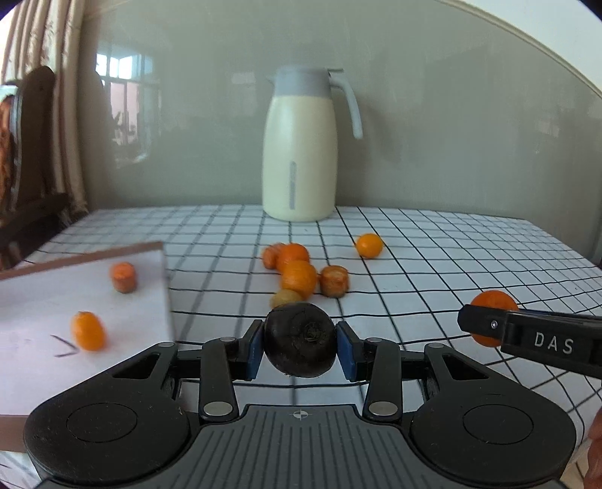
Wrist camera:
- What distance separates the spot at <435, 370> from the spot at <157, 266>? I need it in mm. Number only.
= 286
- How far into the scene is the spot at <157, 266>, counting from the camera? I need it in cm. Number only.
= 28.0
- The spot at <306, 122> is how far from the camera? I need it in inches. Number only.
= 16.0
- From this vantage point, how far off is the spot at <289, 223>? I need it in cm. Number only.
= 47.3
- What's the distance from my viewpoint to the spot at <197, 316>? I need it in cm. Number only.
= 24.6
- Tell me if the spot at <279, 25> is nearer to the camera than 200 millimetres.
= no
